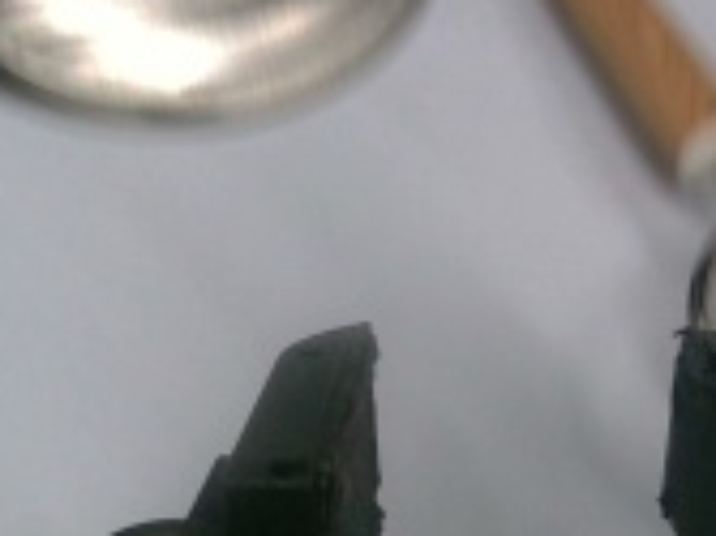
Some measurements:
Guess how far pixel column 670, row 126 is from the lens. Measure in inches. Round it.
Around 8in
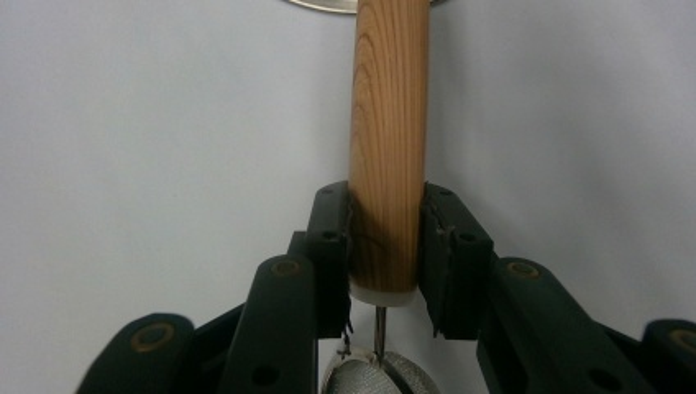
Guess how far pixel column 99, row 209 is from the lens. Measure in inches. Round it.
Around 6in
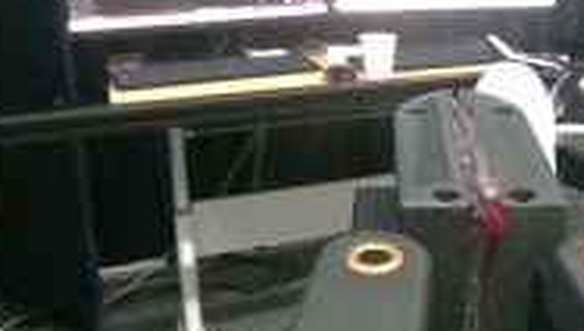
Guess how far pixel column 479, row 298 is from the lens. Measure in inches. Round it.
Around 3in
